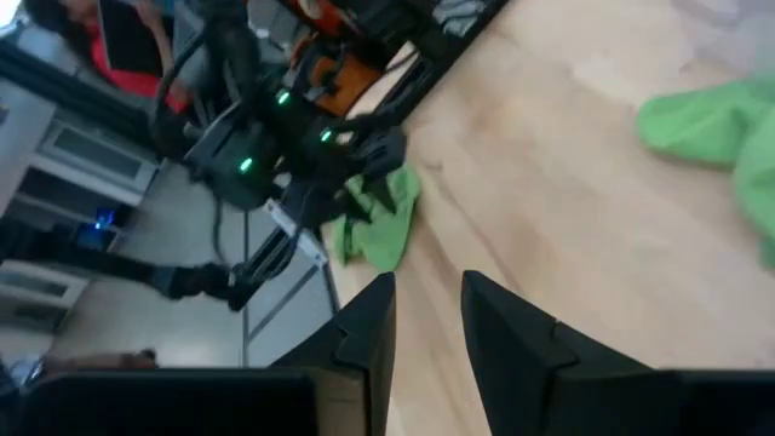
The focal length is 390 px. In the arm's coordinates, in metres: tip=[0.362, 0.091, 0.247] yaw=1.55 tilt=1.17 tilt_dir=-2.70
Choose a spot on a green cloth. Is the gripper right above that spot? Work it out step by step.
Green cloth: pixel (375, 241)
Going straight down, the gripper lands at: (692, 403)
Error right in the image ≈ -0.273 m
Error up in the image ≈ 0.231 m
Image right, in the arm's axes = (cos(yaw), sin(yaw)) = (cos(1.55), sin(1.55)) = (0.021, 1.000)
Image up, in the arm's axes = (-sin(yaw), cos(yaw)) = (-1.000, 0.021)
Move = error right * image right + error up * image up = -0.273 * (0.021, 1.000) + 0.231 * (-1.000, 0.021) = (-0.237, -0.268) m
Goal = tip + move = (0.362, 0.091) + (-0.237, -0.268) = (0.125, -0.177) m
Distance to move = sqrt((-0.237)^2 + (-0.268)^2) = 0.358 m
Lined up (within 0.02 m)? 0.358 >= 0.02, so no
